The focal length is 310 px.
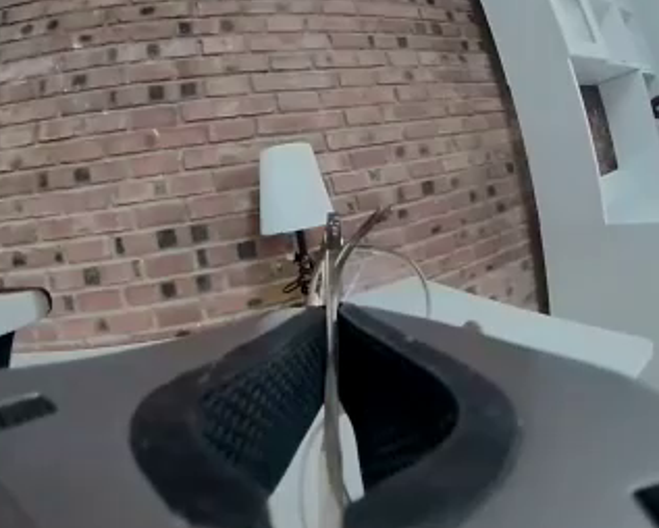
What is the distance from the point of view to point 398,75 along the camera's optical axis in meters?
0.792

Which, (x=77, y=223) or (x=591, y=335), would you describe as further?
(x=77, y=223)

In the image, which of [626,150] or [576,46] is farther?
[626,150]

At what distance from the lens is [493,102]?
91.3 cm

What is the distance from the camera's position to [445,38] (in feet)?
2.696

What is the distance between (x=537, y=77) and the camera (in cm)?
74.6

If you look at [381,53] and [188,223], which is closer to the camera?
[188,223]

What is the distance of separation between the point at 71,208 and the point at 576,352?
3.177 feet

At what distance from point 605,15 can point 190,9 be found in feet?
5.207

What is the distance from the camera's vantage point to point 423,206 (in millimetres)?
875

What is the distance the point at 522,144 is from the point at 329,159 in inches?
29.61

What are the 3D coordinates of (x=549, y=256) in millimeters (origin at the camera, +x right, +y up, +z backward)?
(735, -18, -956)

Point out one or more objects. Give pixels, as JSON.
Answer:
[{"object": "glasses", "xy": [331, 254]}]

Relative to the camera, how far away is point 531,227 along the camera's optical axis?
1.029 meters

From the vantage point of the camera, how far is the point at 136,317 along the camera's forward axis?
0.696m

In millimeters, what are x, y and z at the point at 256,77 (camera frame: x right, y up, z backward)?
(-190, 454, -678)

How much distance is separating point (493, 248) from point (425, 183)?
34.2 centimetres

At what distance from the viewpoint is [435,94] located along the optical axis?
838 millimetres
